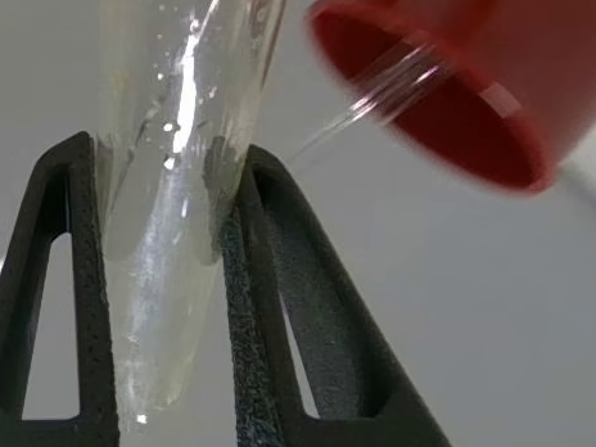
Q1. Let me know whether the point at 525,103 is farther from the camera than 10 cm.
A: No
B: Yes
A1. B

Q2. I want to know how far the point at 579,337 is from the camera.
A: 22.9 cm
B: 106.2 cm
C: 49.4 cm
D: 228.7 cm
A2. C

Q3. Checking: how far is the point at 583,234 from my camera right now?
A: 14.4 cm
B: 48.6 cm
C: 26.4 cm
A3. B

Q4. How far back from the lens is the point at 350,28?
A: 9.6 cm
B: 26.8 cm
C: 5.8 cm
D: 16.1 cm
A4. B

